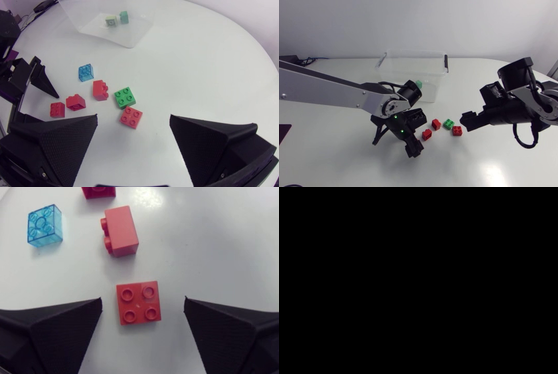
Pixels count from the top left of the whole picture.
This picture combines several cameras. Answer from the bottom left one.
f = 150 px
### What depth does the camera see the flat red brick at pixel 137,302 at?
0.110 m

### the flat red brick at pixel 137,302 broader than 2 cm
yes

